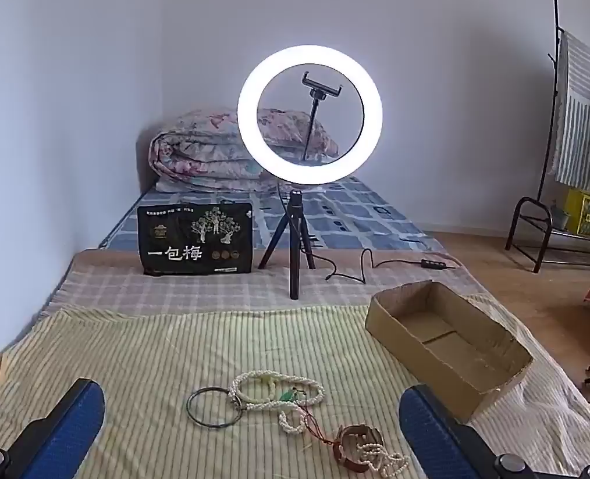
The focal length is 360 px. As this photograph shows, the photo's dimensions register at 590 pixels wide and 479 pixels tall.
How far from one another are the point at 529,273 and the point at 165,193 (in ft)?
6.355

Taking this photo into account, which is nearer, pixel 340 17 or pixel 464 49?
pixel 340 17

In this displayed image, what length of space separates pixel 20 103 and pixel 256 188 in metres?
1.020

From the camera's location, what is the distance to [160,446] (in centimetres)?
33.2

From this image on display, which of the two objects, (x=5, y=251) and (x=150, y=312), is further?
(x=150, y=312)

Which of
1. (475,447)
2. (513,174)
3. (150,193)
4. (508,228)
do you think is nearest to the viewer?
(475,447)

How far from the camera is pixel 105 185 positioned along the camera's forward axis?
2.982 ft

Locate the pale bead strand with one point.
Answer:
(276, 390)

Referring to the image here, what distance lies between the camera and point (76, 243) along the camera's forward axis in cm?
72.2

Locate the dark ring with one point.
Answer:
(210, 407)

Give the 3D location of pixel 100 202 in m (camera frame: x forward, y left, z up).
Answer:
(0.882, 0.529, 0.115)

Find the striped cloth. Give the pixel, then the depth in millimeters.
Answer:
(154, 474), 297 millimeters

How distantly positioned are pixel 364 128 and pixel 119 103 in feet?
2.646

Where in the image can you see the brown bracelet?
(350,446)

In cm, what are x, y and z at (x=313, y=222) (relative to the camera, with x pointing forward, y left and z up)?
(114.3, -6.0, 5.3)

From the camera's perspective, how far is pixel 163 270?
0.697 m

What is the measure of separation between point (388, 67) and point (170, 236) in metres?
1.637

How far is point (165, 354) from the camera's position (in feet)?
1.568

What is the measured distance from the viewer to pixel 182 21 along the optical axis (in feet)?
5.007

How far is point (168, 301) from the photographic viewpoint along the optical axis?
611 mm

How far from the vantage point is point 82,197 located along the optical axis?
75.6 centimetres
